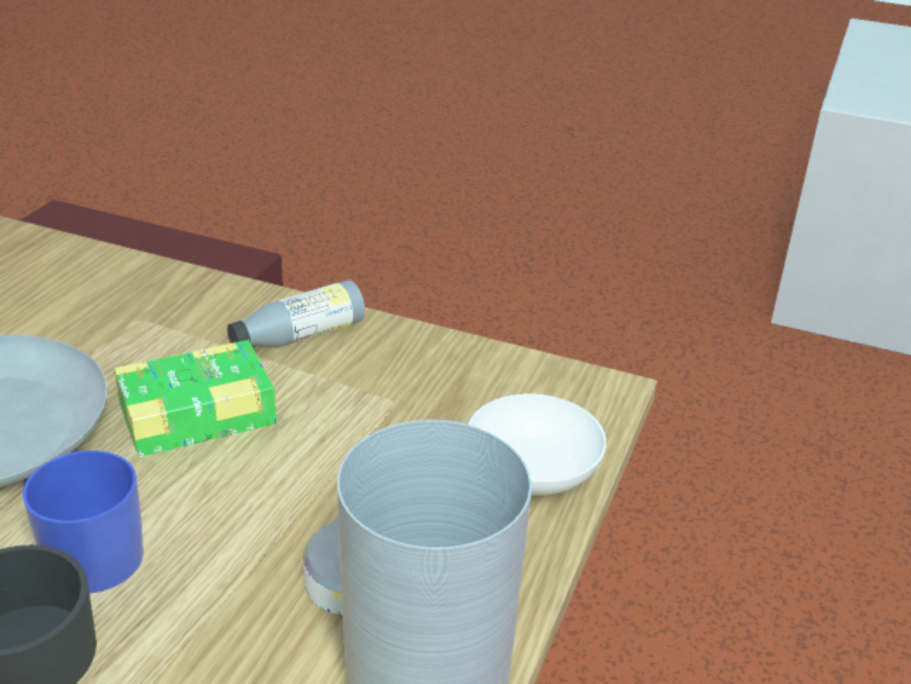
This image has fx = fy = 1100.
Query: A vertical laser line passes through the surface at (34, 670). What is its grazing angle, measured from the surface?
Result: 2°
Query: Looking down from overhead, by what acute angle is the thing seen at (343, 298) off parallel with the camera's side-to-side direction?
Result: 34°
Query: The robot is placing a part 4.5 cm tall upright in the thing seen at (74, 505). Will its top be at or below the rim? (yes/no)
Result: Yes
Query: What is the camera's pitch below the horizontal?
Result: 34°
